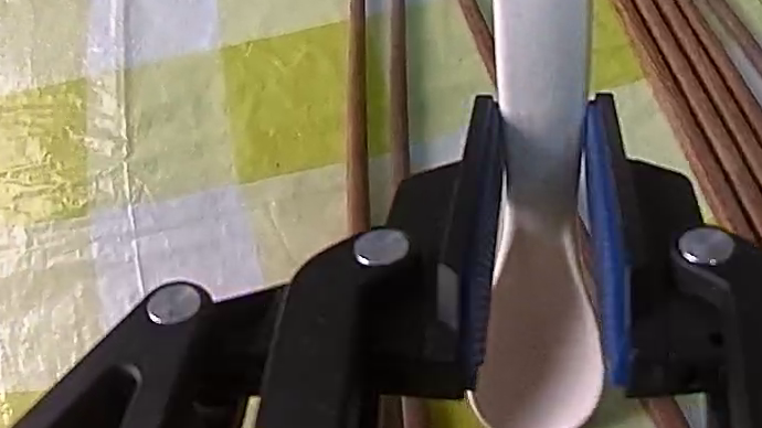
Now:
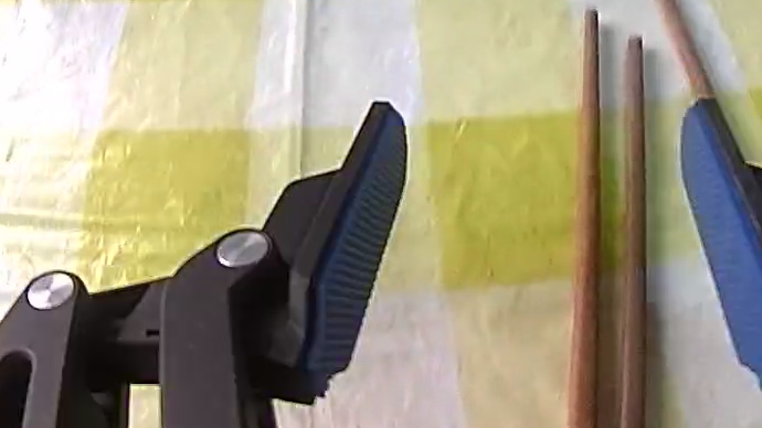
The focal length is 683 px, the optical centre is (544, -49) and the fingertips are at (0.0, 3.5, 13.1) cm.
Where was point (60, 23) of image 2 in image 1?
out of view
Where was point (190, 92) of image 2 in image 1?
[39, 55]
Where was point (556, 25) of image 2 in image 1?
out of view
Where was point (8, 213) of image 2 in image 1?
out of view
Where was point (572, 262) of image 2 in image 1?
[344, 147]
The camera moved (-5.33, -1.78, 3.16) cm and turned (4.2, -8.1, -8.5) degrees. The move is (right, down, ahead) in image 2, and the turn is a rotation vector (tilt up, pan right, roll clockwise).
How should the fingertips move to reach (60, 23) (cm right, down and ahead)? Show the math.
Match in image 1: out of view, so can't triangulate
Depth by eye ≈ 21.4 cm
Right of the camera ≈ -18.7 cm
Down from the camera ≈ 2.8 cm
Offset = (right, down, depth) - fingertips = (-18.7, 2.8, 21.4) - (0.0, 3.5, 13.1) = (-18.7, -0.7, 8.3) cm
Between the fingers? no
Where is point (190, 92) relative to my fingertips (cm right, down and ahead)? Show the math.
Match in image 1: (39, 55)
Lens distortion: too large to triangulate
Depth by eye ≈ 20.5 cm
Right of the camera ≈ -12.0 cm
Down from the camera ≈ 4.7 cm
Offset = (right, down, depth) - fingertips = (-12.0, 4.7, 20.5) - (0.0, 3.5, 13.1) = (-12.0, 1.2, 7.4) cm
Between the fingers? no
